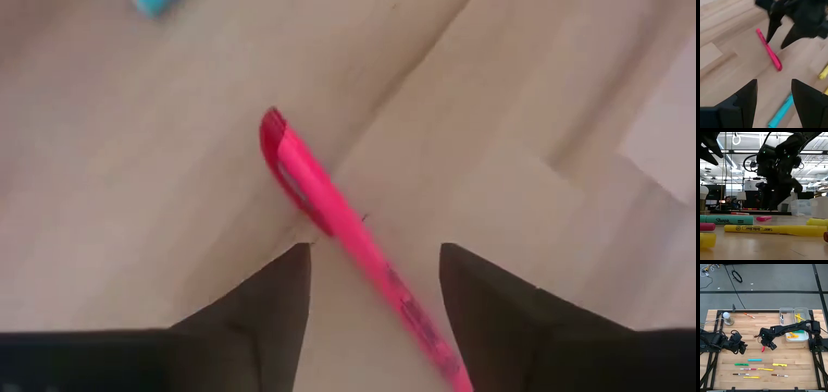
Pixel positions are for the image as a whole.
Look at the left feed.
> I need to know whether the pink-red highlighter at column 325, row 207 is less than 0.02 metres from the hand's fingertips.
no
